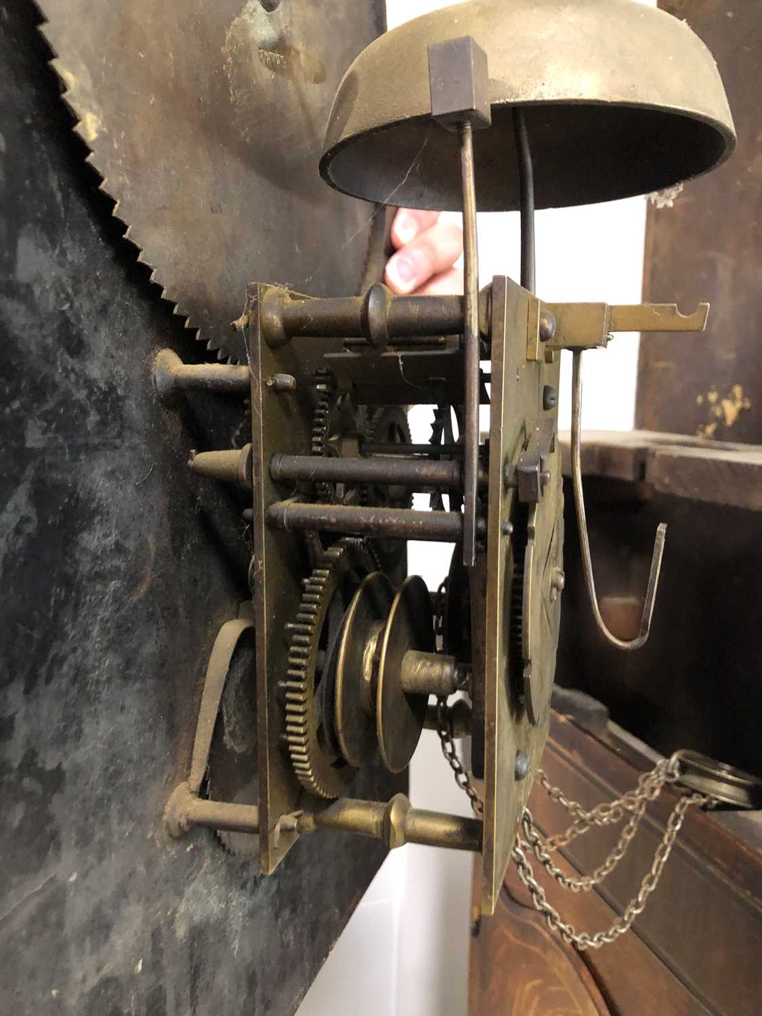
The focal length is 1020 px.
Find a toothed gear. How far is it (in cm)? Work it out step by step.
Pixel: (305, 668)
Edge pixels: (309, 792), (335, 544)
Span in pixels = sqrt((335 - 309)^2 + (792 - 544)^2) = 249 px
Real span: about 6.4 cm
Depth = focal length * real span / span in pixels = 1020 * 6.4 / 249 = 26.2 cm
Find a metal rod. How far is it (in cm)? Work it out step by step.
Pixel: (471, 345)
Edge pixels: (469, 123), (471, 565)
Span in pixels = sqrt((471 - 469)^2 + (565 - 123)^2) = 442 px
Real span: about 9.7 cm
Depth = focal length * real span / span in pixels = 1020 * 9.7 / 442 = 22.4 cm
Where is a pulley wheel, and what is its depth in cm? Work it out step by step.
Pixel: (390, 691)
Edge pixels: (392, 770), (412, 575)
Span in pixels = sqrt((412 - 392)^2 + (770 - 575)^2) = 196 px
Real span: about 5.3 cm
Depth = focal length * real span / span in pixels = 1020 * 5.3 / 196 = 27.6 cm
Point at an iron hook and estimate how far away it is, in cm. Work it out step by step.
Pixel: (583, 528)
Edge pixels: (573, 351), (638, 648)
Span in pixels = sqrt((638 - 573)^2 + (648 - 351)^2) = 304 px
Real span: about 8.3 cm
Depth = focal length * real span / span in pixels = 1020 * 8.3 / 304 = 27.8 cm
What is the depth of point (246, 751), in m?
0.307
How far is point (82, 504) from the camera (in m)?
0.240
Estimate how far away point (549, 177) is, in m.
0.323
